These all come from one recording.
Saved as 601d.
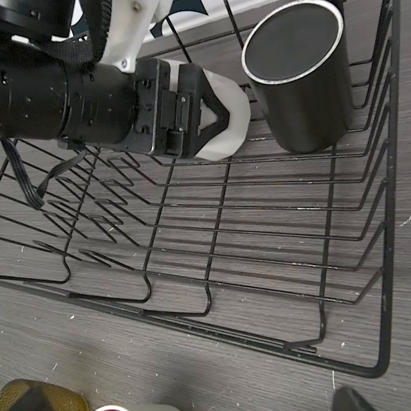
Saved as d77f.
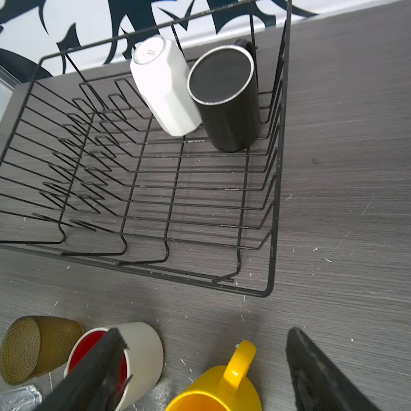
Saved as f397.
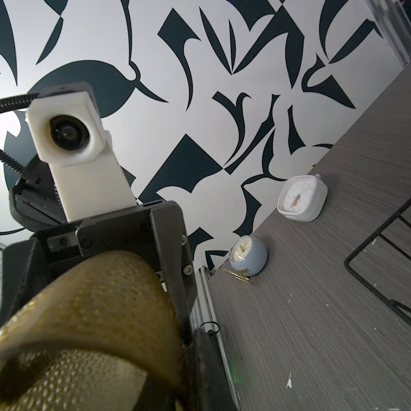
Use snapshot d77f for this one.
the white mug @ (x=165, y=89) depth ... 31.0 centimetres
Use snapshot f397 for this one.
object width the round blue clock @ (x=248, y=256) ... 8.5 centimetres
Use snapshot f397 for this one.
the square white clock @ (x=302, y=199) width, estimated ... 9.5 centimetres
